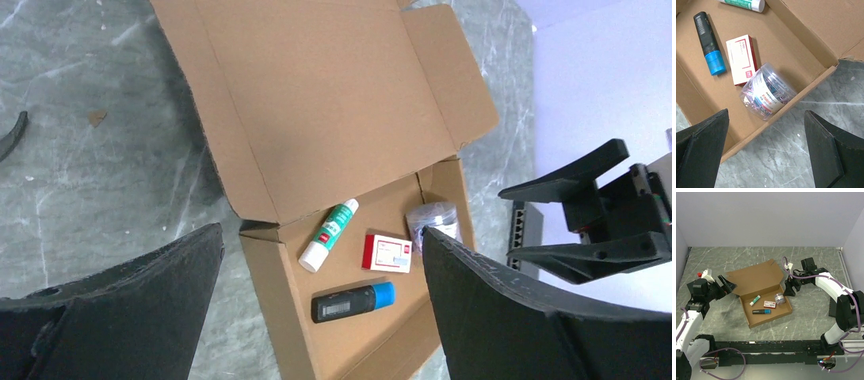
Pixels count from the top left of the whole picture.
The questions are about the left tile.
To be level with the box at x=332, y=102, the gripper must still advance 16.4 cm.
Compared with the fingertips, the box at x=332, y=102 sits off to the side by 0.3 cm to the right.
